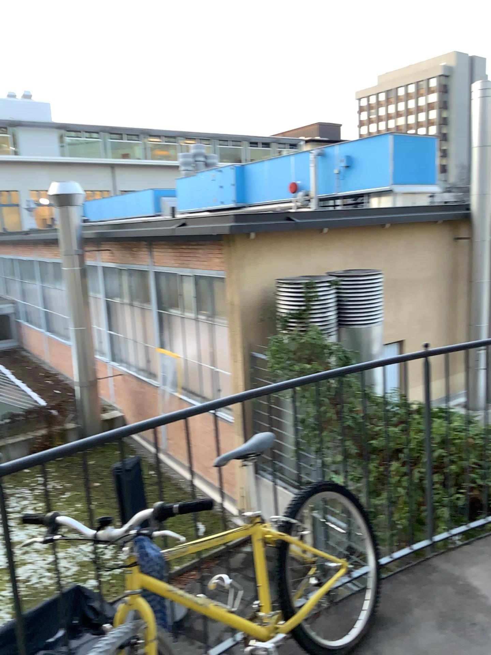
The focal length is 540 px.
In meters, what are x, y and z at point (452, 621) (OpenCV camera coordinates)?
(0.85, 1.22, 2.20)

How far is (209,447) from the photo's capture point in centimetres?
196

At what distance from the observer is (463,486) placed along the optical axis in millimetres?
2791

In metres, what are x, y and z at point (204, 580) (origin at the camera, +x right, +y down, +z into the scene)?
(-0.14, 0.92, 1.91)

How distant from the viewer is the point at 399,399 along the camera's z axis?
98.8 inches

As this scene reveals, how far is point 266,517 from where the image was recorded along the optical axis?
1977 mm

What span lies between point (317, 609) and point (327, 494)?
0.46 metres

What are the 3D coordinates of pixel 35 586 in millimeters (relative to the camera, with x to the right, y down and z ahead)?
(-597, 760, 1551)

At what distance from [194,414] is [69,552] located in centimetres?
59

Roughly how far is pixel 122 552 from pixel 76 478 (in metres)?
0.31

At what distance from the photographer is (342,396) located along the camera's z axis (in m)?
2.34

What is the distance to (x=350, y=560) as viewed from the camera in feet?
7.18

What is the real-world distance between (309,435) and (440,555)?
1012mm

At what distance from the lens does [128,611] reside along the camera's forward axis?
1524 mm

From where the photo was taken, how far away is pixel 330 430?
7.61ft

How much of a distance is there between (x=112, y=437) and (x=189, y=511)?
0.44 meters

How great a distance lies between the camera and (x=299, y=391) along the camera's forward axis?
2215 millimetres
